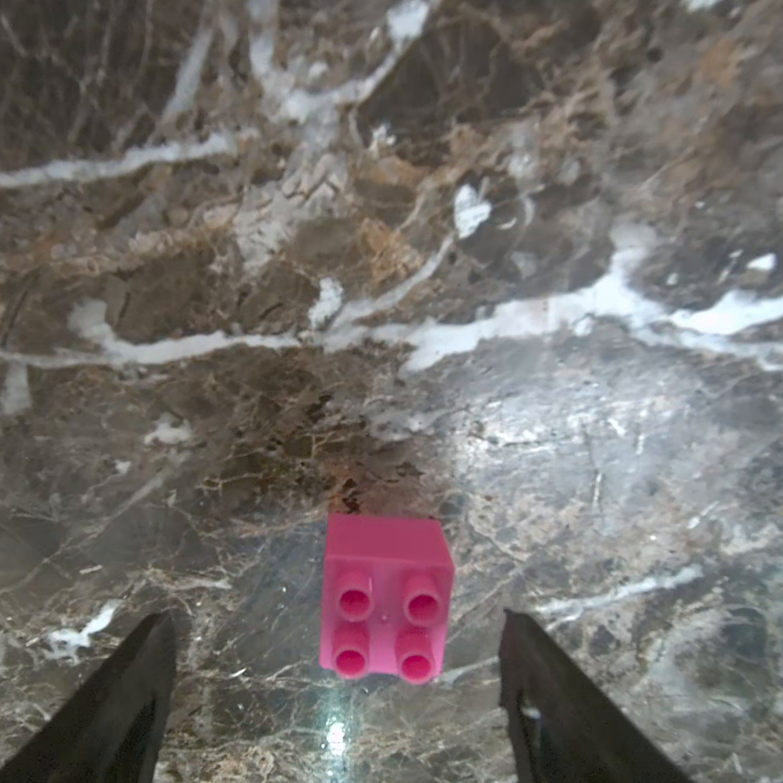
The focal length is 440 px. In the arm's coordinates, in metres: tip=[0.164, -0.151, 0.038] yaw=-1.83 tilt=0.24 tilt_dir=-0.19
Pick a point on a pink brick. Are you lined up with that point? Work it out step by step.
Pink brick: pixel (387, 556)
Where the gripper would land: (336, 617)
Gap right in the image ≈ 0.012 m
Gap up in the image ≈ 0.013 m
Image right, in the arm's axes = (cos(yaw), sin(yaw)) = (cos(-1.83), sin(-1.83)) = (-0.256, -0.967)
Image up, in the arm's axes = (-sin(yaw), cos(yaw)) = (0.967, -0.256)
Move = gap right × image right + gap up × image up = 0.012 × (-0.256, -0.967) + 0.013 × (0.967, -0.256) = (0.009, -0.015) m
Goal = tip + move = (0.164, -0.151) + (0.009, -0.015) = (0.173, -0.166) m
Distance to move = √(0.009² + (-0.015)²) = 0.017 m
Lined up (within 0.02 m)? 0.017 < 0.02, so yes
